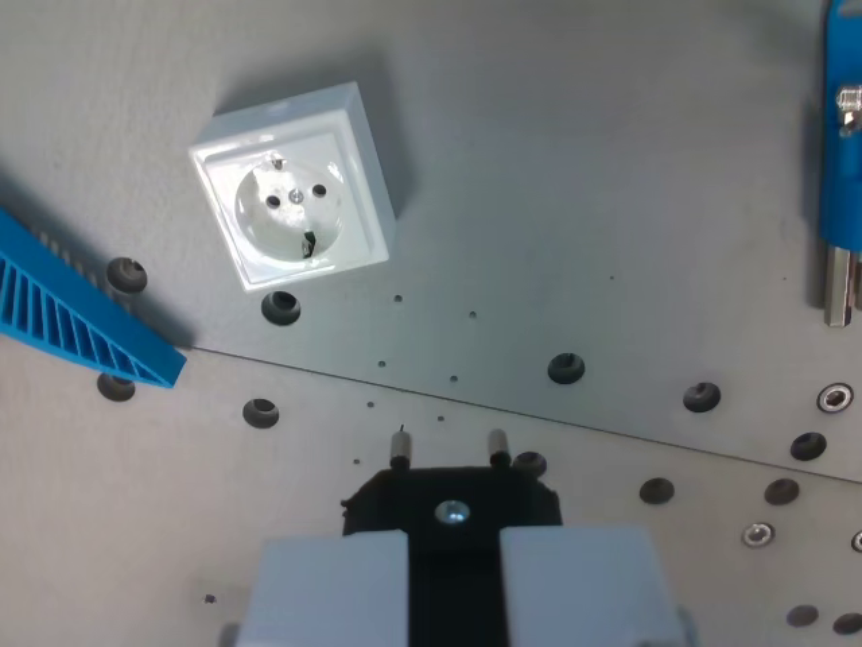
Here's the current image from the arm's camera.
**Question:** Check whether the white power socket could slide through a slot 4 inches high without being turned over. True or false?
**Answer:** true

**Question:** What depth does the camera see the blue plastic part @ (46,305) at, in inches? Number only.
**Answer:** 13.8

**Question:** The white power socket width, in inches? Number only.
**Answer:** 2.7

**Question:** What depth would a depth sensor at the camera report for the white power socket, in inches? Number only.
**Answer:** 12.6

